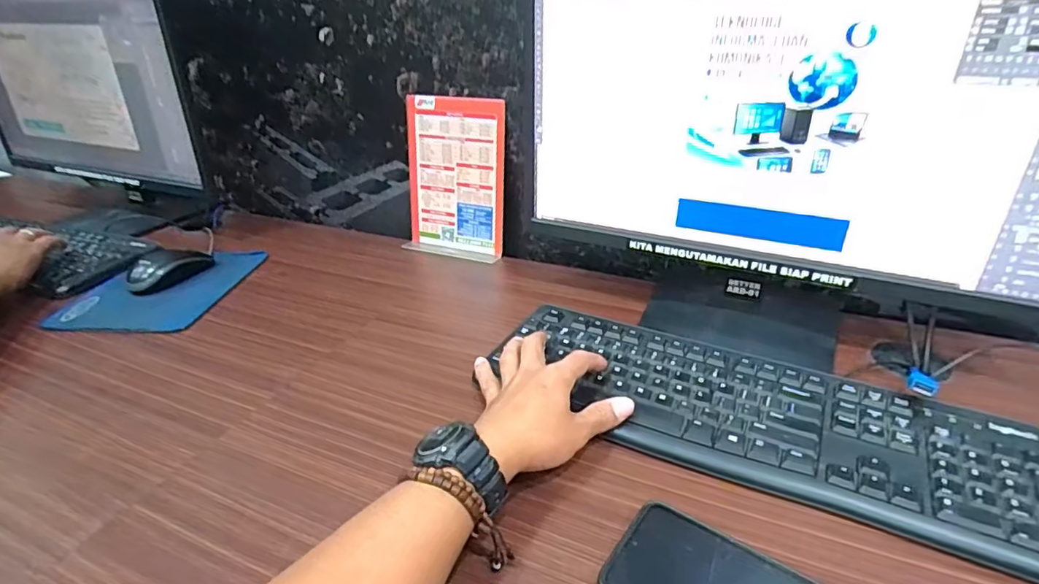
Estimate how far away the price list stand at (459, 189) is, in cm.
76.3
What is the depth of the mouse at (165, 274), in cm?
70.4
